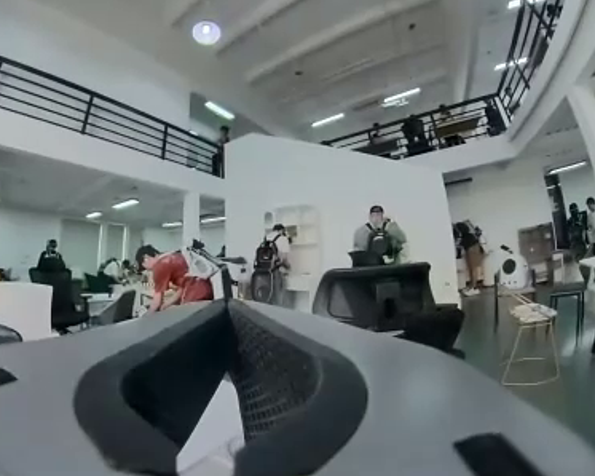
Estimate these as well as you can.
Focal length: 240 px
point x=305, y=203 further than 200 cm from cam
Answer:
yes
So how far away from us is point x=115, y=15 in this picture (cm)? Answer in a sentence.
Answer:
The distance from the camera to point x=115, y=15 is 232.5 cm.
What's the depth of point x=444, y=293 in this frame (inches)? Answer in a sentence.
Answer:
Seen from the camera, point x=444, y=293 lies at a depth of 119.0 in.
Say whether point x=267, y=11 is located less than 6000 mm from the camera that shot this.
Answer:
yes
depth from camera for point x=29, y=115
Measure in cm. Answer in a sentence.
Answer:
The distance from the camera to point x=29, y=115 is 163.8 cm.
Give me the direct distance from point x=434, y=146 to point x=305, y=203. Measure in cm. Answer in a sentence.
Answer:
Point x=434, y=146 and point x=305, y=203 sit about 307.9 cm from each other.
